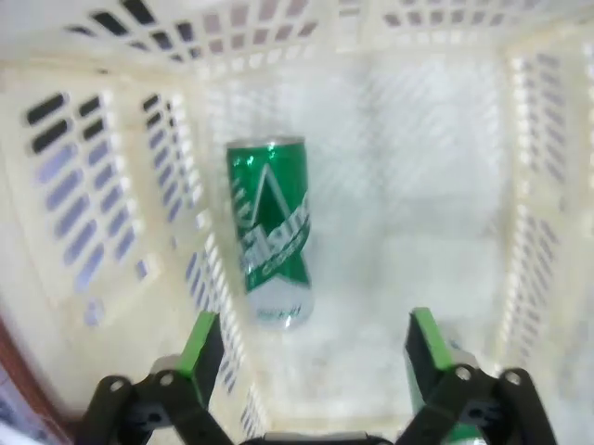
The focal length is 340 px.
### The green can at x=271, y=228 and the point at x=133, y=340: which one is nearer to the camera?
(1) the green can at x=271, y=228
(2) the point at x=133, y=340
2

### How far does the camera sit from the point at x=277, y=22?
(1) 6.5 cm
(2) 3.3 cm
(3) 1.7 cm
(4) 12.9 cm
4

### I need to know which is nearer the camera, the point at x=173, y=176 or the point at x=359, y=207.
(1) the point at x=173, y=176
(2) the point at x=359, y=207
1

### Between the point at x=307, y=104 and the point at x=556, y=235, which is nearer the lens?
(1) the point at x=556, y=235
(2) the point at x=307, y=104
1

